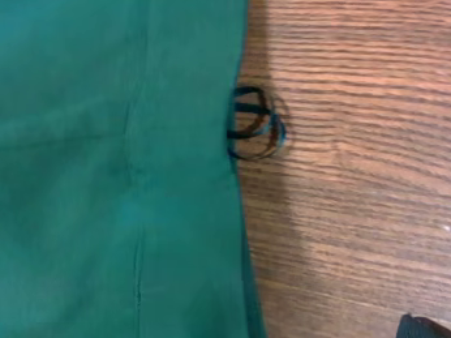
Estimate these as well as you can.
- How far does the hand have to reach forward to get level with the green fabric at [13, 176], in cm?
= 10.1
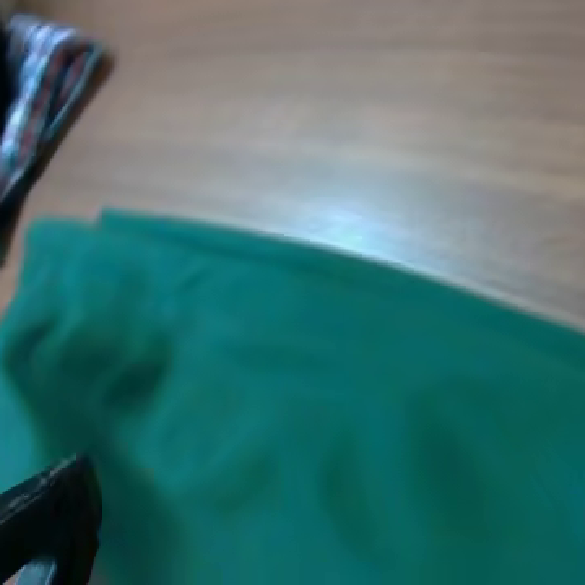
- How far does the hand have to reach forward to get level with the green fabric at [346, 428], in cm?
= 14.0
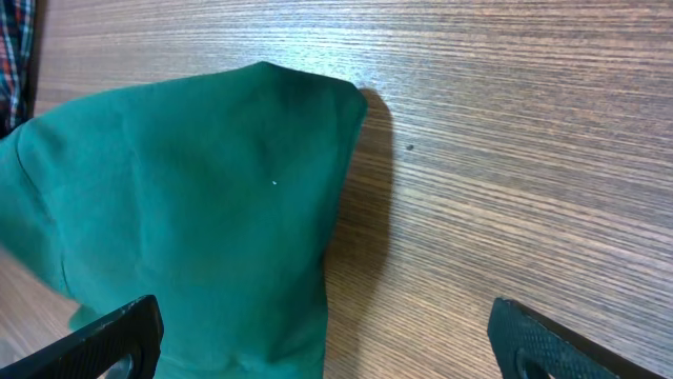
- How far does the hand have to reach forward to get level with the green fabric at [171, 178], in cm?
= 8.0
